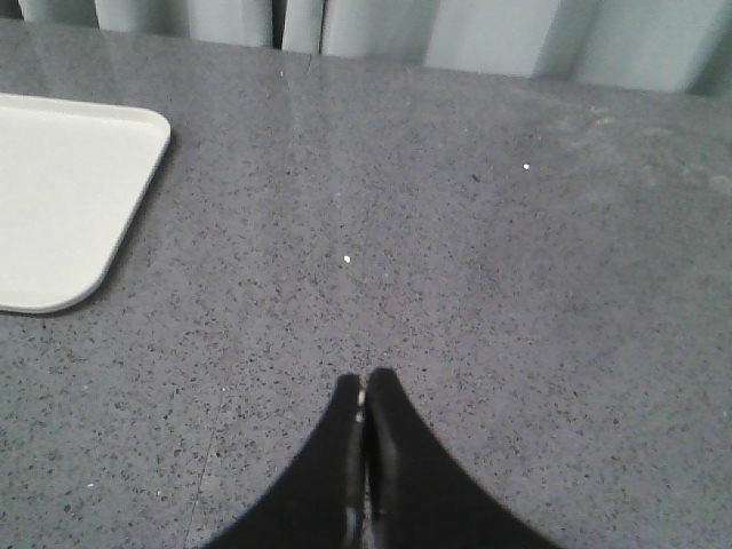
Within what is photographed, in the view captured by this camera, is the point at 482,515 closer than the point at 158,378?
Yes

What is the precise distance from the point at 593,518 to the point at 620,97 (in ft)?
1.515

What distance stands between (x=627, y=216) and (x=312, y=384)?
305 mm

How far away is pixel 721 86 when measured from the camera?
629 mm

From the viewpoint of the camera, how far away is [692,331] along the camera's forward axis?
1.299ft

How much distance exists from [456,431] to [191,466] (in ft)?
0.487

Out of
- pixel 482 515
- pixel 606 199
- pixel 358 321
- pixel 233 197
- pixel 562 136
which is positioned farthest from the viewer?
pixel 562 136

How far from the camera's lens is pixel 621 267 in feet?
1.416

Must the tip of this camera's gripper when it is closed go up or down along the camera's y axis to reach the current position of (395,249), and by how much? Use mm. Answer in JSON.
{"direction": "up", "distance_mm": 40}

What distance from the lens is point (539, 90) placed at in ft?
1.968

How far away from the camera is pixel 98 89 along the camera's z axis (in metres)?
0.524

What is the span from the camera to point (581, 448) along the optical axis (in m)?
0.328

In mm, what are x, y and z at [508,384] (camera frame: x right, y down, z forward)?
(91, 77, 352)

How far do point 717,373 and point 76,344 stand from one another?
1.337ft

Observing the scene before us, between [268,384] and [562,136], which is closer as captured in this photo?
[268,384]

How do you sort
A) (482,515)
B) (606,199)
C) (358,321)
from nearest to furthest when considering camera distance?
(482,515) < (358,321) < (606,199)

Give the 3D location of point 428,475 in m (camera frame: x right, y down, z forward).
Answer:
(0.009, 0.029, 0.075)

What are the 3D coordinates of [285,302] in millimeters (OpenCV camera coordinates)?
(-52, 28, 379)

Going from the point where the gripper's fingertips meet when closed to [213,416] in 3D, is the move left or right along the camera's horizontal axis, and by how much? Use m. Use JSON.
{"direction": "left", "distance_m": 0.087}

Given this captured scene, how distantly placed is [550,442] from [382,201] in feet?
0.722

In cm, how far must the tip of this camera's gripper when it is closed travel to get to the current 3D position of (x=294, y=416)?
22.0

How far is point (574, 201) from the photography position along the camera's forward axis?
48.0 centimetres

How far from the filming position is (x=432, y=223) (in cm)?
44.4

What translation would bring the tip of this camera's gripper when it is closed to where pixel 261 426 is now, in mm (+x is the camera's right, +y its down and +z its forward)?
(-60, 61, 202)

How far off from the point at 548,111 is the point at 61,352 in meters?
0.482

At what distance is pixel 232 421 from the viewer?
319mm

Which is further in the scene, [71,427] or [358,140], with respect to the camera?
[358,140]
